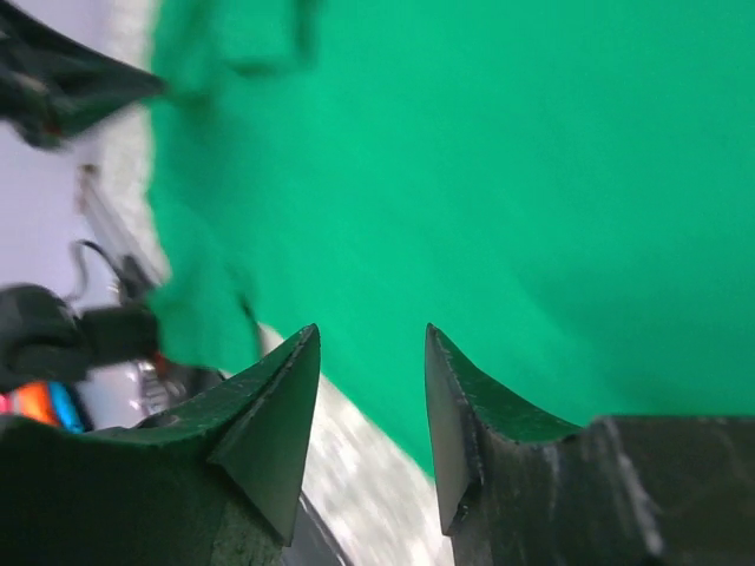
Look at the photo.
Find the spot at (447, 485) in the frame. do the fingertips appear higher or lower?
Higher
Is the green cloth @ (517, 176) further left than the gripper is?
No
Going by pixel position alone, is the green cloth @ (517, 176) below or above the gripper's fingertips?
Above
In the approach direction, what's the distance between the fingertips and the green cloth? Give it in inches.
About 2.9 inches
